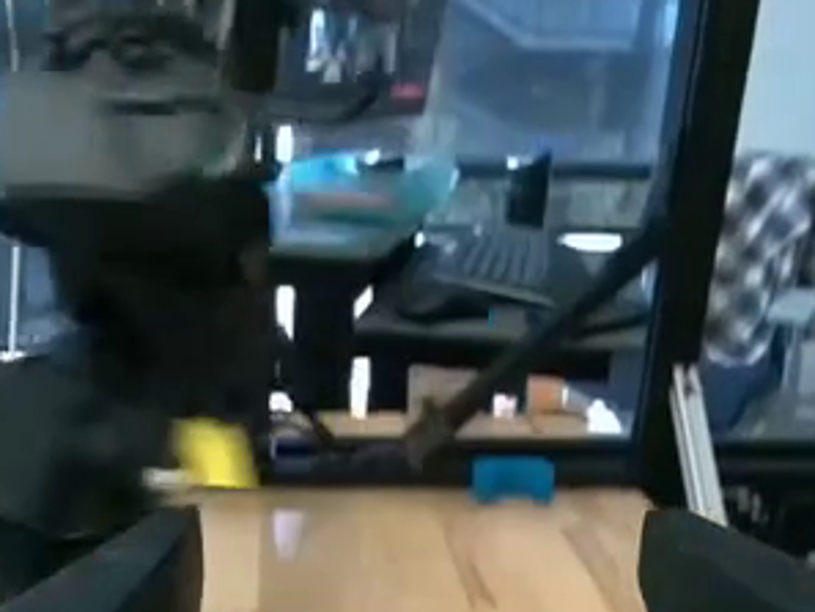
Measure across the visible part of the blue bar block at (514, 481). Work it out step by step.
Actual span ≈ 6.8 cm
Edges: (473, 481), (555, 481)
Span in pixels = 555 - 473 = 82 px
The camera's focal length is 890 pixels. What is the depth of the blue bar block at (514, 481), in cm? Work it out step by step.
Distance from the camera = focal length · actual span / span in pixels = 890 · 6.8 / 82 = 73.8 cm
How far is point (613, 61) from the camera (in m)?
3.479
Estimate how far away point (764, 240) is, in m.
2.492
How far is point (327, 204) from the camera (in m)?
1.226
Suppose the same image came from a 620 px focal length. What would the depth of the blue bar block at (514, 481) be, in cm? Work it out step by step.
Distance from the camera = focal length · actual span / span in pixels = 620 · 6.8 / 82 = 51.4 cm
